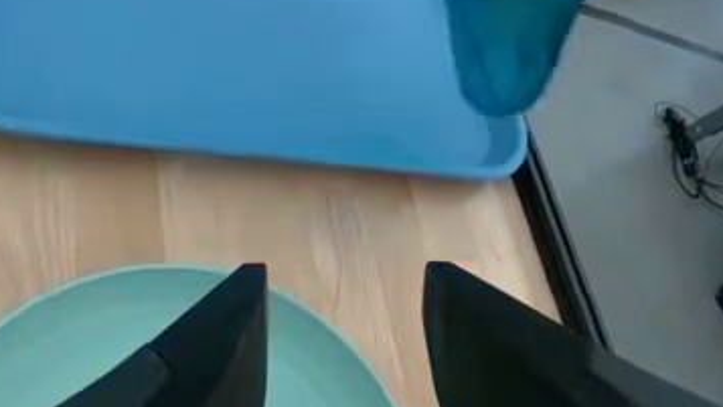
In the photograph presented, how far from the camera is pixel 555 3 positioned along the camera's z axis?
37.3cm

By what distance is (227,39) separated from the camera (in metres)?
0.42

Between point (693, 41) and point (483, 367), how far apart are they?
3.63 metres

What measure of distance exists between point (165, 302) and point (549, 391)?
264mm

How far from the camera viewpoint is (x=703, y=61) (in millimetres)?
3337

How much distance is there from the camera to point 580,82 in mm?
2571

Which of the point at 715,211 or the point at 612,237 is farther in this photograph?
the point at 715,211

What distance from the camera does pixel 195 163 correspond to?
367 millimetres

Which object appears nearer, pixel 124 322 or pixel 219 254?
pixel 124 322

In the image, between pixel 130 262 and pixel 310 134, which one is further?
pixel 310 134

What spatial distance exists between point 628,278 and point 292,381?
2049 mm

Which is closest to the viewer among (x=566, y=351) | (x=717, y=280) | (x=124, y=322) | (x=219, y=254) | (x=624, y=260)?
(x=566, y=351)

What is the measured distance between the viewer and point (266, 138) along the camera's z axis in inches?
15.86

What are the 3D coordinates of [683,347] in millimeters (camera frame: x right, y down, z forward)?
(983, 441, 2184)

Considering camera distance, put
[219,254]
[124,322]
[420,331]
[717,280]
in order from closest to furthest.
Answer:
[124,322] → [219,254] → [420,331] → [717,280]

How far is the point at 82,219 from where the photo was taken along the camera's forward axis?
313mm

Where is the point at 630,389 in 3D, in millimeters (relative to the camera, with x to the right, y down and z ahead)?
(26, 18, 68)

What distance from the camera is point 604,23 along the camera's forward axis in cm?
292.1

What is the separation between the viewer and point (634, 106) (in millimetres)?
2734

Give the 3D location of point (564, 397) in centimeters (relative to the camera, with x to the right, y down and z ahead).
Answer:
(1.9, 1.9, 6.7)

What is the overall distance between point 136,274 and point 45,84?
0.399ft

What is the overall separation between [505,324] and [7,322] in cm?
23.7

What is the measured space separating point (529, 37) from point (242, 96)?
0.573ft
